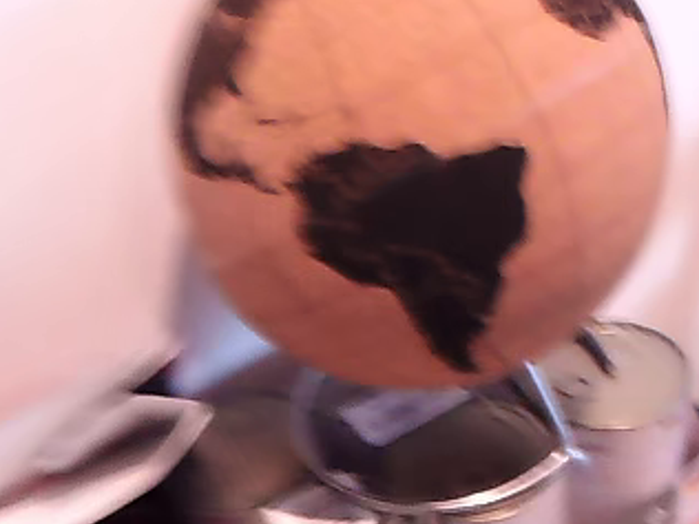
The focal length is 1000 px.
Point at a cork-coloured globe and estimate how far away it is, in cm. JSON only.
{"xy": [423, 131], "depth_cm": 36.0}
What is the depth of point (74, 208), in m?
0.532
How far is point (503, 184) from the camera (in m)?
0.367
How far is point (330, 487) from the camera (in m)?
0.542
